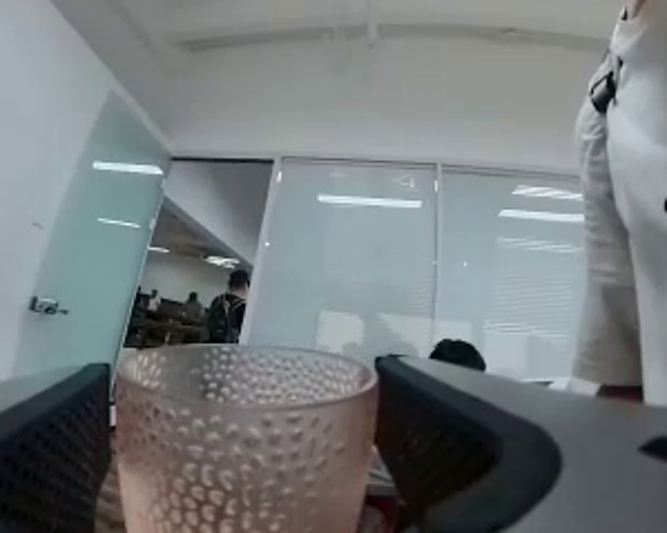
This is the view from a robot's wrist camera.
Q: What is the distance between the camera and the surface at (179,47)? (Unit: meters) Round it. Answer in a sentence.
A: It's about 2.3 metres away.
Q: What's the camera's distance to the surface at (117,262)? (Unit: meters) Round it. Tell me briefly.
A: Close to 1.9 metres.
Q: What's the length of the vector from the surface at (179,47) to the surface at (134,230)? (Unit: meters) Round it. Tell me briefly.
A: Roughly 1.7 metres in a straight line.
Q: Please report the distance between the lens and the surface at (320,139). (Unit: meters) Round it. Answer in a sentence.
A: The surface at (320,139) sits about 2.3 metres away.
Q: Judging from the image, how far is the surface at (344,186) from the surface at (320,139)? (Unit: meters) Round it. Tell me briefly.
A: Estimated: 0.4 metres.
